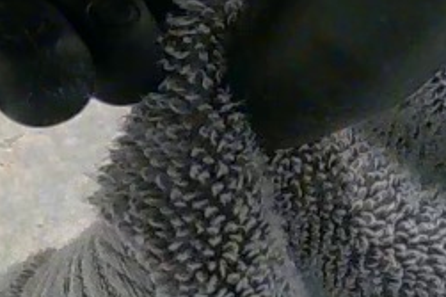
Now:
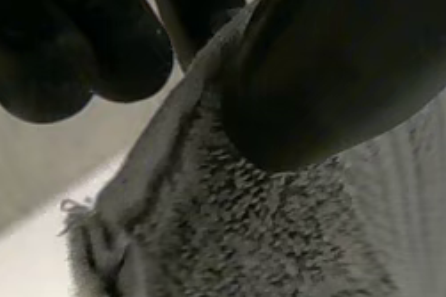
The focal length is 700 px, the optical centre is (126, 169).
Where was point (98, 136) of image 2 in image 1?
[63, 235]
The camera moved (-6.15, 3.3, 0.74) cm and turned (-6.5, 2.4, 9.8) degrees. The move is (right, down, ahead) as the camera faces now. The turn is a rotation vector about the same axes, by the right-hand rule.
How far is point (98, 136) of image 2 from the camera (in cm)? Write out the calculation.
Match in image 1: (63, 235)
Lens distortion: small
Without the rotation = (63, 235) rotated by (6.5, -2.4, -9.8) degrees = (39, 168)
Parallax in x = 39 - 98 = -59 px
Pixels from centre = 39 - 126 = -87 px
Depth = (focal length * move right - pixels from centre * move ahead) / parallax = (700 * (-6.15) - (-87) * 0.74) / (-59) = (-4305 - (-64.38)) / (-59) = -4240.62 / (-59) = 71.9 cm
